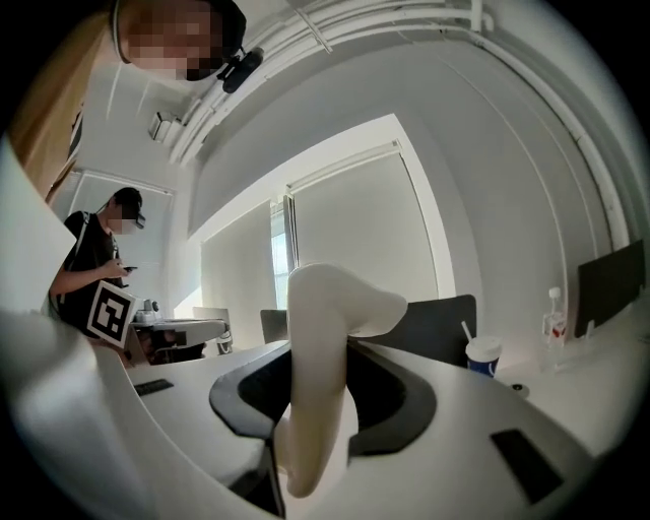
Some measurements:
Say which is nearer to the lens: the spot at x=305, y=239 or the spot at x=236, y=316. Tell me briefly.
The spot at x=305, y=239, I think.
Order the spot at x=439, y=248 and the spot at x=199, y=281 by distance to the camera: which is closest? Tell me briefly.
Should be the spot at x=439, y=248.
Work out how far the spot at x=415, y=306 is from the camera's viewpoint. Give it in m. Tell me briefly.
About 0.374 m.
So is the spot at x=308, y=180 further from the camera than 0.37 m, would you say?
Yes
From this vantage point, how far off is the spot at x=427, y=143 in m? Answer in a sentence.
That's 0.440 m.
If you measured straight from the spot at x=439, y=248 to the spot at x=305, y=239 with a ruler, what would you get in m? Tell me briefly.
Somewhere around 0.678 m.
